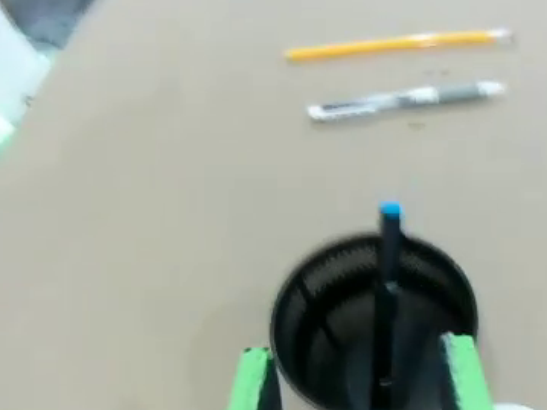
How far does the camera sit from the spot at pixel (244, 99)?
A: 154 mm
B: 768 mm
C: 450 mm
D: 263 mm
C: 450 mm

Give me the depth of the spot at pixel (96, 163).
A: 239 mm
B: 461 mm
B: 461 mm

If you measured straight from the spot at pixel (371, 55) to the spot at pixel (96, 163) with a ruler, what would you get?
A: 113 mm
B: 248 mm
B: 248 mm

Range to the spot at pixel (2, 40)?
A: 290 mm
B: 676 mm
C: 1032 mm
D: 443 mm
B: 676 mm

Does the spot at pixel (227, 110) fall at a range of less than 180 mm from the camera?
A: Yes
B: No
B: No

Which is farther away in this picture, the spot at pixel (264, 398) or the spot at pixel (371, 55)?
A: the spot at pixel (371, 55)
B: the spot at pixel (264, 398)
A: the spot at pixel (371, 55)

